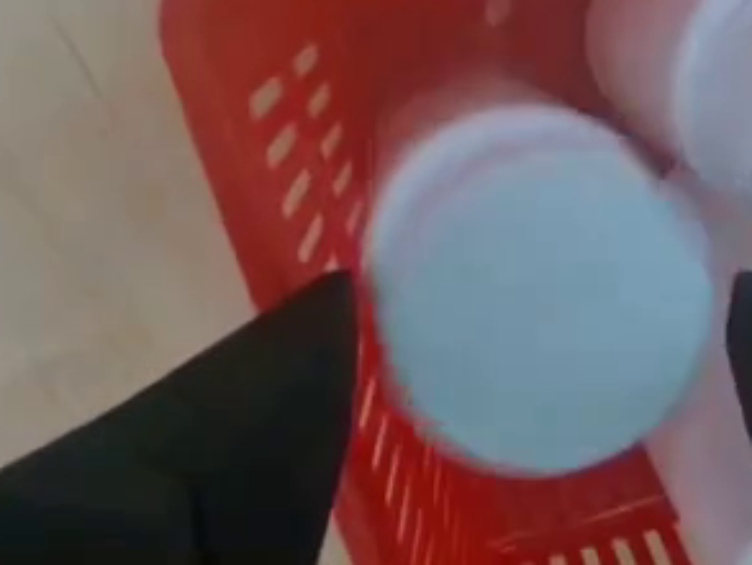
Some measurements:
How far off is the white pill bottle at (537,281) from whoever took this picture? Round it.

I'd say 9cm.

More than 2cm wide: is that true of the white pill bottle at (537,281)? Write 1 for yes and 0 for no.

1

